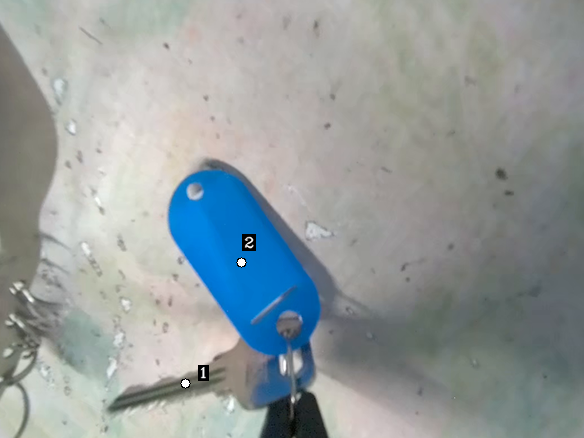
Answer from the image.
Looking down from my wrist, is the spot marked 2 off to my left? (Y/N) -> Y
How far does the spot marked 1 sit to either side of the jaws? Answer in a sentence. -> Relative to the jaws, the side-to-side position of the spot marked 1 is 0.032 m to the left.
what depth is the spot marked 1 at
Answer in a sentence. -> The depth of the spot marked 1 is 0.121 m.
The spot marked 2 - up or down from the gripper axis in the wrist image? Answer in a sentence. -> In the camera picture, the jaws need to travel toward the spot marked 2 by going up.
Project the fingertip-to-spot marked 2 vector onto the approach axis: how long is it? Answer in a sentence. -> The remaining forward travel before the fingers are even with the spot marked 2 is 0.015 m.
